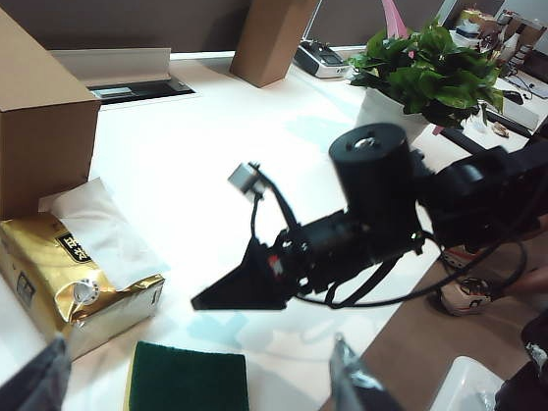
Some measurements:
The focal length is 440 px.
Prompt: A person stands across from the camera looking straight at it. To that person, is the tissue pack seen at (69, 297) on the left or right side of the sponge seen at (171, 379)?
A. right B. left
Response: A

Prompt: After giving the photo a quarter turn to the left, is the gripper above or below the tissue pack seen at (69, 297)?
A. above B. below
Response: A

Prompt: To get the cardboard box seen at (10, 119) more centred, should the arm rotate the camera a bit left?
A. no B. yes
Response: B

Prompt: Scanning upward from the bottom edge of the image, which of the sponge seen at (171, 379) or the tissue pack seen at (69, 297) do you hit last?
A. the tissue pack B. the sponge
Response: A

